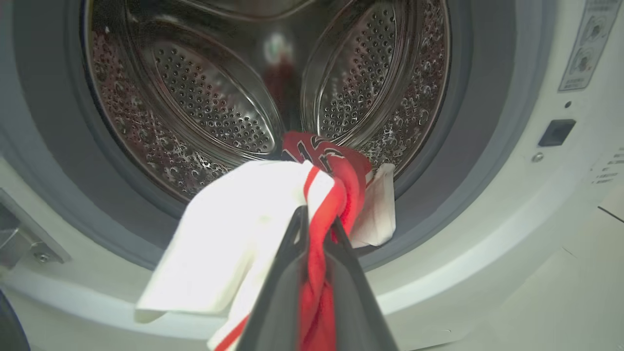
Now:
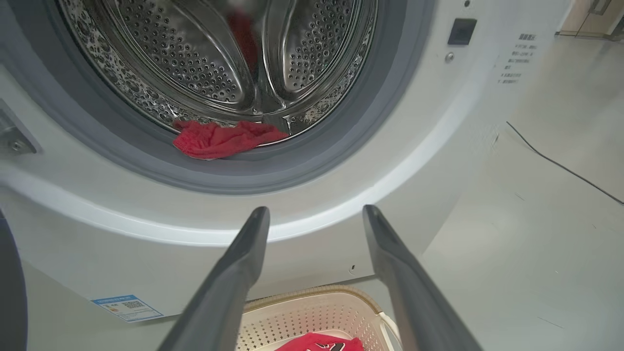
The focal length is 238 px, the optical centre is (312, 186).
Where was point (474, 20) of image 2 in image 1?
[572, 121]
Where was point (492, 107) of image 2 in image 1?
[578, 204]
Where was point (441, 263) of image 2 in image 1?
[486, 331]
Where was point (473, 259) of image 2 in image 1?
[522, 326]
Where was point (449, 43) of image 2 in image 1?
[540, 144]
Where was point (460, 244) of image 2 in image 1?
[506, 307]
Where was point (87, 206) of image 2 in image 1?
[115, 305]
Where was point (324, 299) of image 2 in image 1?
out of view
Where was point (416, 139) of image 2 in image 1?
[485, 234]
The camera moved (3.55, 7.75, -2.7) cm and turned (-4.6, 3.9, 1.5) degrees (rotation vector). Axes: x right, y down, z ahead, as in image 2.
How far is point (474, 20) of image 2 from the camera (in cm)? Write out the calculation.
Same point in image 1: (572, 121)
Lens distortion: too large to triangulate
Depth ≈ 19.4 cm
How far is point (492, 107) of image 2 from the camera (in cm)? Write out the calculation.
Same point in image 1: (578, 204)
Lens distortion: too large to triangulate
Depth ≈ 24.7 cm
